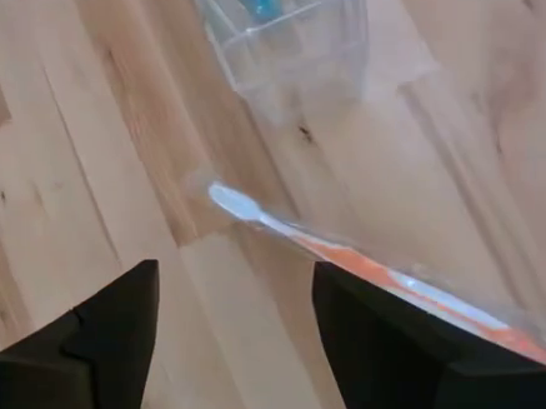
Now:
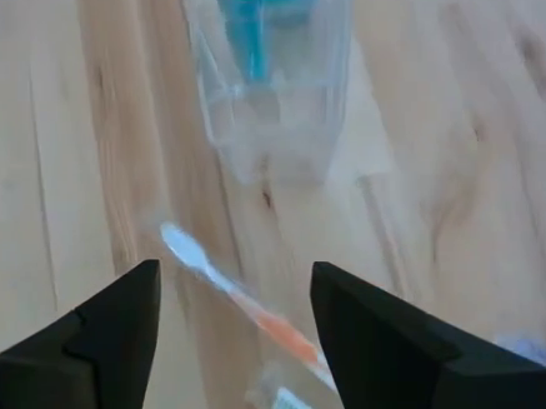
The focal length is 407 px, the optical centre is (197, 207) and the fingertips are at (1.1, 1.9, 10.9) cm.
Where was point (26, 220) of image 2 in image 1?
[82, 216]
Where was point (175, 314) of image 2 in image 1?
[239, 264]
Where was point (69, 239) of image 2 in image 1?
[125, 223]
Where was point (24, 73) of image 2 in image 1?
[39, 73]
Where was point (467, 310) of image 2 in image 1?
out of view
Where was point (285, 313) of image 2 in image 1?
[349, 242]
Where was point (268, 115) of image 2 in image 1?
[285, 47]
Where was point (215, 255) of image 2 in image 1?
[267, 202]
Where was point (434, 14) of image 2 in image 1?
out of view
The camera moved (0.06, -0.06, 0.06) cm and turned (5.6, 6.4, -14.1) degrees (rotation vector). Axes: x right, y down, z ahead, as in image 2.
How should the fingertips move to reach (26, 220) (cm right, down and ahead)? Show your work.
Same point in image 1: (82, 216)
Lens distortion: small
Corrected for the turn = (82, 216) rotated by (-5.6, -6.4, 14.1) degrees = (27, 221)
Disparity in x = 27 - 26 = 1 px, too small to triangulate
Estimated depth: about 27.9 cm
Right of the camera = (x - centre x) * depth / focal length = (26 - 197) * 27.9 / 407 = -11.7 cm
Down from the camera = (y - centre y) * depth / focal length = (220 - 207) * 27.9 / 407 = 0.9 cm
Offset = (right, down, depth) - fingertips = (-11.7, 0.9, 27.9) - (1.1, 1.9, 10.9) = (-12.8, -1.0, 17.0) cm
Between the fingers? no
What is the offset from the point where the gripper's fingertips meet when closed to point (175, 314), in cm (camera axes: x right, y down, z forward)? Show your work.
Same point in image 1: (239, 264)
Lens distortion: small
Corrected for the turn = (239, 264) rotated by (-5.6, -6.4, 14.1) degrees = (174, 308)
Disparity in y = 308 - 314 = -6 px, too small to triangulate
Estimated depth: about 24.3 cm
Right of the camera = (x - centre x) * depth / focal length = (175 - 197) * 24.3 / 407 = -1.3 cm
Down from the camera = (y - centre y) * depth / focal length = (314 - 207) * 24.3 / 407 = 6.4 cm
Offset = (right, down, depth) - fingertips = (-1.3, 6.4, 24.3) - (1.1, 1.9, 10.9) = (-2.4, 4.5, 13.4) cm
Between the fingers? no
